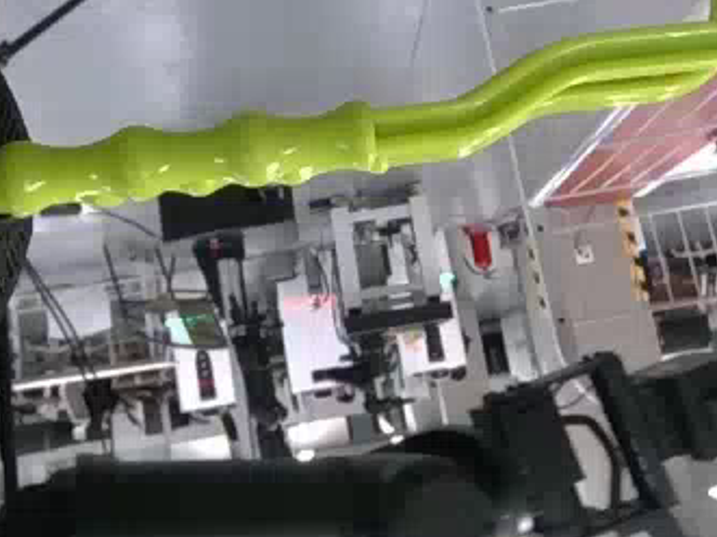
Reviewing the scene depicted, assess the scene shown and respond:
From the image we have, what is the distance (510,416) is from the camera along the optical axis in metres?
0.53

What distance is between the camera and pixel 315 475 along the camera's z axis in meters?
0.50

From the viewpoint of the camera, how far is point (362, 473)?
0.51 m

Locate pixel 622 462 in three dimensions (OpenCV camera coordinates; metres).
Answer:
(0.163, 0.119, 0.547)

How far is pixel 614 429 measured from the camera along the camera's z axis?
21.33 inches

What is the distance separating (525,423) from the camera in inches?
20.81

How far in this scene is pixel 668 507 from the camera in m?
0.53

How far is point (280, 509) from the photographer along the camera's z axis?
19.23 inches

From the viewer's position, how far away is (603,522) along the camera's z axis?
0.53m

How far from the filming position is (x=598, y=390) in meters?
0.54

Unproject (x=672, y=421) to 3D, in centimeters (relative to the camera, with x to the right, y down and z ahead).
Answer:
(18.9, 9.1, 53.2)
